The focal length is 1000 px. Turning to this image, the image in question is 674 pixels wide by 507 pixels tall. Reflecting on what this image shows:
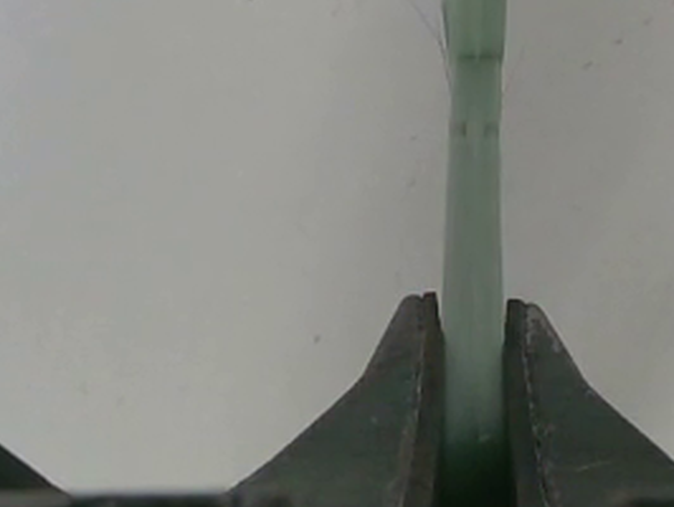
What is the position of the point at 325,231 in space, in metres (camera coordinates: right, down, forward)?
(-0.004, -0.010, 0.441)

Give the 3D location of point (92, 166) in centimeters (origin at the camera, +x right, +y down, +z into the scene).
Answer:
(-11.0, -4.1, 47.5)

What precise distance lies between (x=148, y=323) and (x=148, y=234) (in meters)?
0.040

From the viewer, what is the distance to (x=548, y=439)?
0.092 meters

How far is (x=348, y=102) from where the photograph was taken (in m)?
0.440

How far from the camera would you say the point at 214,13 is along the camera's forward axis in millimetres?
460

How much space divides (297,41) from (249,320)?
126 mm

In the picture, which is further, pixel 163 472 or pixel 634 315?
pixel 163 472

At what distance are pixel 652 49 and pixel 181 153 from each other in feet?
0.703

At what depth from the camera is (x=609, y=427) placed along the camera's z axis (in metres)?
0.093

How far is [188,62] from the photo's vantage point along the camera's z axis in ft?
1.518

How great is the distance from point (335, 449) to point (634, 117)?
34.2 centimetres

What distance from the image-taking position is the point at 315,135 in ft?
1.455

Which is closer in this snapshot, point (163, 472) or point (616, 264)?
point (616, 264)

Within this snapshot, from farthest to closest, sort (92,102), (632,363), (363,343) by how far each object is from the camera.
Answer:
(92,102) → (363,343) → (632,363)

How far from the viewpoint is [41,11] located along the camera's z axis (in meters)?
0.486

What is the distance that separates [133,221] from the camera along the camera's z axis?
0.468 metres

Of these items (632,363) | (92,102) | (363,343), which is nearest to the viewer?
(632,363)

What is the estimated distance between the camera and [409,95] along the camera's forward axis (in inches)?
17.00

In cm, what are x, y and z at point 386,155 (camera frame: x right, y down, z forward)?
(2.2, -4.3, 43.4)

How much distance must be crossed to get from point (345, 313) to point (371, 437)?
342mm

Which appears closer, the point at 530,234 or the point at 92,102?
the point at 530,234

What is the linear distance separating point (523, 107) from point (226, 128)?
134mm
